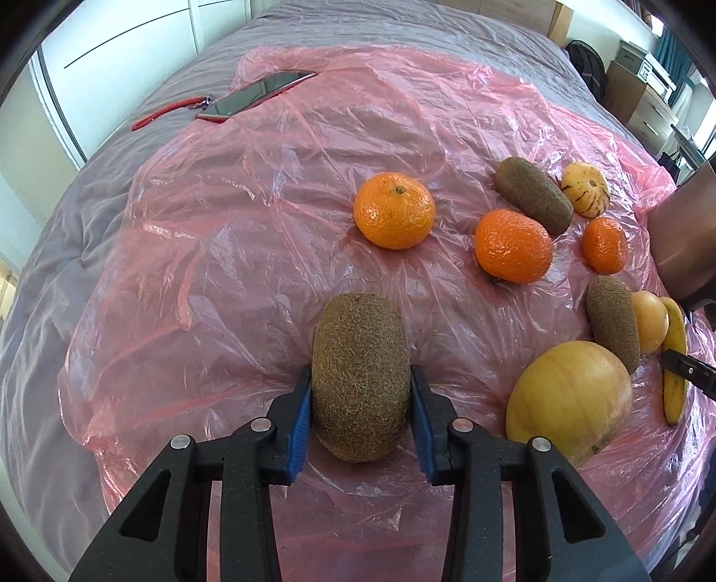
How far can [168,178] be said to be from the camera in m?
0.152

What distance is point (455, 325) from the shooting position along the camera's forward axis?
0.126 metres

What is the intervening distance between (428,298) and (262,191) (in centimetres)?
11.6

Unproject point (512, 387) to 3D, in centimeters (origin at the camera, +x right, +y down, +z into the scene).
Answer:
(7.8, 4.3, 11.9)

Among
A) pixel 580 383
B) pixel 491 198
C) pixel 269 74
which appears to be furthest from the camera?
pixel 269 74

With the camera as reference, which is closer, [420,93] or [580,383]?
[580,383]

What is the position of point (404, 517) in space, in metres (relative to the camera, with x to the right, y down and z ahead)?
(0.018, 0.085, 0.084)

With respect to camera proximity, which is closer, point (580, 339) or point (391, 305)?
point (391, 305)

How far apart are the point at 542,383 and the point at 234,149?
228mm

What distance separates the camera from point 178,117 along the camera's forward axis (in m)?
0.225

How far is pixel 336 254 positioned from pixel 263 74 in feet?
1.146

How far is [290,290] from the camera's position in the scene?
12.8 centimetres

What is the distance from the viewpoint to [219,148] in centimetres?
15.9

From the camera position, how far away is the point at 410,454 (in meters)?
0.100

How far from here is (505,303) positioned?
0.138m

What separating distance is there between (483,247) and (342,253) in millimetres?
76

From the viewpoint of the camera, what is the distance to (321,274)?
13.3 centimetres

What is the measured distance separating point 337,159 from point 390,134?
50 millimetres

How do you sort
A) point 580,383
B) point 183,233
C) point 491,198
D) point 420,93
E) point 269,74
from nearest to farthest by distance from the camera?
point 580,383, point 183,233, point 491,198, point 420,93, point 269,74

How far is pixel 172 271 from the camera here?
127 millimetres

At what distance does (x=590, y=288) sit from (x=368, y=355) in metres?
0.164

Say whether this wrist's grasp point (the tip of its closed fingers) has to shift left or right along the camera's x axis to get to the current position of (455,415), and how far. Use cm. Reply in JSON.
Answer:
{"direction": "right", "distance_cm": 3.2}

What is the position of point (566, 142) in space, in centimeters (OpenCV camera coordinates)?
(23.7, -18.3, 20.6)

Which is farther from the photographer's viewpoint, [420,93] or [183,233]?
[420,93]

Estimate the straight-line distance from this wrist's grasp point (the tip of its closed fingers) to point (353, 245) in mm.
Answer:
67

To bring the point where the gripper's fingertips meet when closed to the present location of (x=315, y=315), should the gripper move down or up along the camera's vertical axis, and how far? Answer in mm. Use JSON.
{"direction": "up", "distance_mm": 29}

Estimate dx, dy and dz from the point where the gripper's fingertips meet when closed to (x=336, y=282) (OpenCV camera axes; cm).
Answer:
(-1.1, -4.4, 0.2)
